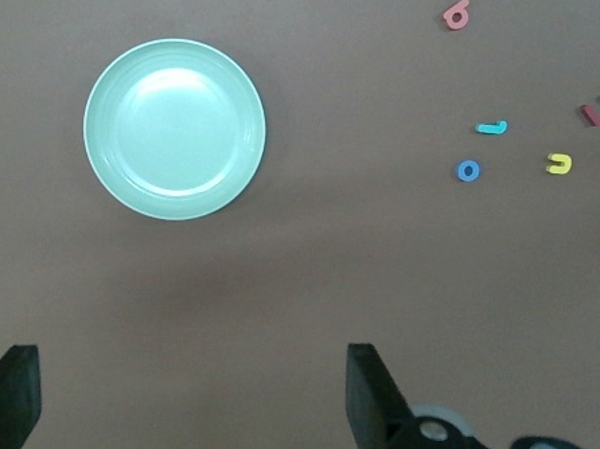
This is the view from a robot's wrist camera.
Operator: Judging by the image, how wide do you think the plate at (x=174, y=124) is?
Robot: 19.6 centimetres
